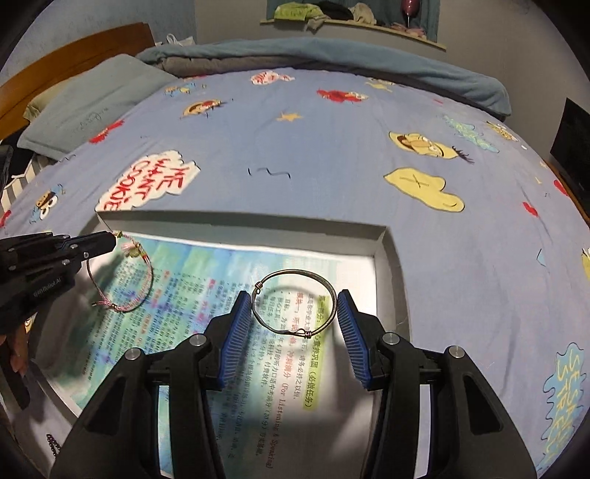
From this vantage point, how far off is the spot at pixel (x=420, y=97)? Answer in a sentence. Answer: Along the camera's viewing axis, the spot at pixel (x=420, y=97) is 53.3 cm out.
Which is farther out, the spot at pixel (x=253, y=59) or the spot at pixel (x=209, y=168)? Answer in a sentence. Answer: Between the spot at pixel (x=253, y=59) and the spot at pixel (x=209, y=168), the more distant from the lens is the spot at pixel (x=253, y=59).
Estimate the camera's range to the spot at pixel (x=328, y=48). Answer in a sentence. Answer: The spot at pixel (x=328, y=48) sits 65.5 cm from the camera.
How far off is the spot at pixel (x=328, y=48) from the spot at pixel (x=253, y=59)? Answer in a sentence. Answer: Between the spot at pixel (x=253, y=59) and the spot at pixel (x=328, y=48), the distance is 30.7 cm.
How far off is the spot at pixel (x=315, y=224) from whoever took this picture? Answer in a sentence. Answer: The camera is separated from the spot at pixel (x=315, y=224) by 15.5 cm.
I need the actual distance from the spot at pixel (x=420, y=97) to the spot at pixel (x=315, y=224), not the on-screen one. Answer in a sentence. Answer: In the real scene, the spot at pixel (x=420, y=97) and the spot at pixel (x=315, y=224) are separated by 70.8 cm, point to point.
